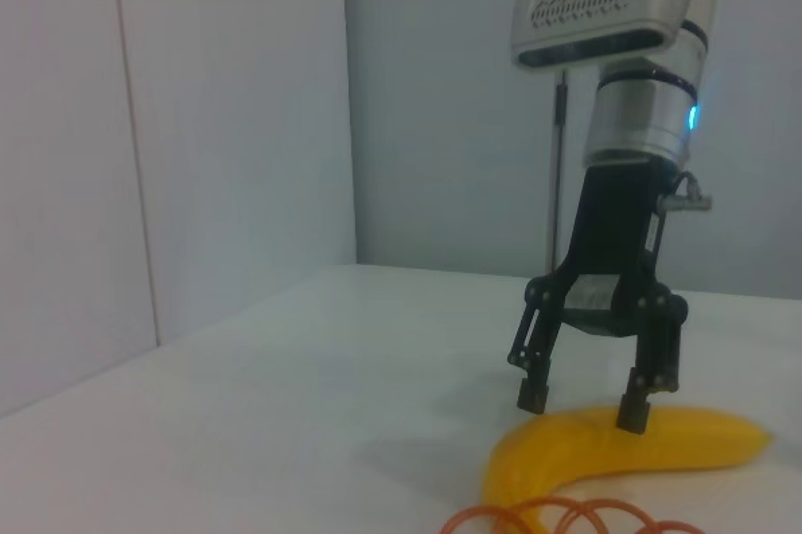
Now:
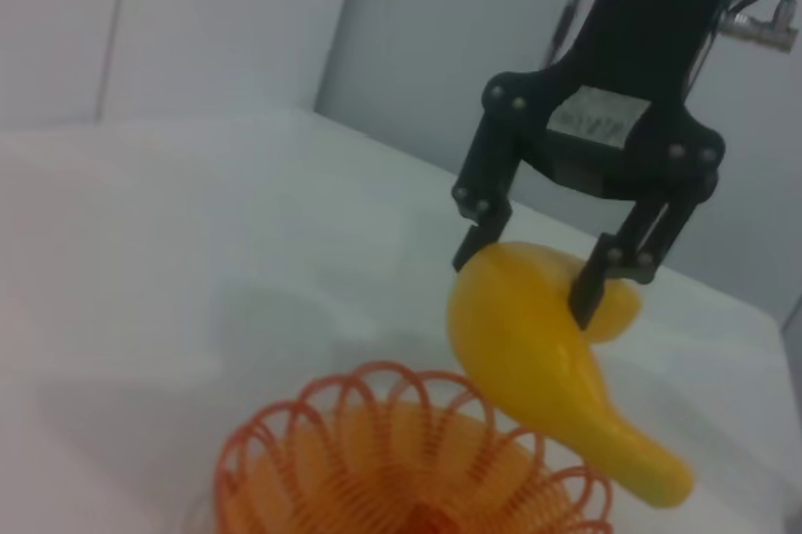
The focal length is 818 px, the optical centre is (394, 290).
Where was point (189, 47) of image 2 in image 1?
[223, 246]
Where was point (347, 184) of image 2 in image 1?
[405, 321]
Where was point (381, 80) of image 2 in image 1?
[410, 210]
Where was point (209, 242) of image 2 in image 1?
[283, 428]
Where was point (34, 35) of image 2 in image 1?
[79, 288]
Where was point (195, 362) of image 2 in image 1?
out of view
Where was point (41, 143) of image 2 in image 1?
[110, 383]
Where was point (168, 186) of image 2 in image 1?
[235, 383]
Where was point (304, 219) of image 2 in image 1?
[370, 372]
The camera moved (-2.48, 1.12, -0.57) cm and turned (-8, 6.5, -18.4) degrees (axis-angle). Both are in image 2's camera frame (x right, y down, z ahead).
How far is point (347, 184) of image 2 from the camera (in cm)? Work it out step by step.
In image 1: (405, 321)
Lens distortion: small
Corrected for the turn = (405, 321) rotated by (8, -6.5, 18.4) degrees = (321, 195)
Disparity in x = 321 - 347 = -26 px
Pixels from centre = 321 - 394 = -73 px
Depth = (focal length * move right - pixels from centre * move ahead) / disparity = (818 * (-2.48) - (-73) * (-0.57)) / (-26) = (-2028.64 - 41.61) / (-26) = -2070.25 / (-26) = 79.6 cm
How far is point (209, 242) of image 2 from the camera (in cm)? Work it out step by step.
In image 1: (283, 428)
Lens distortion: small
Corrected for the turn = (283, 428) rotated by (8, -6.5, 18.4) degrees = (169, 259)
Disparity in x = 169 - 209 = -40 px
Pixels from centre = 169 - 394 = -225 px
Depth = (focal length * move right - pixels from centre * move ahead) / disparity = (818 * (-2.48) - (-225) * (-0.57)) / (-40) = (-2028.64 - 128.25) / (-40) = -2156.89 / (-40) = 53.9 cm
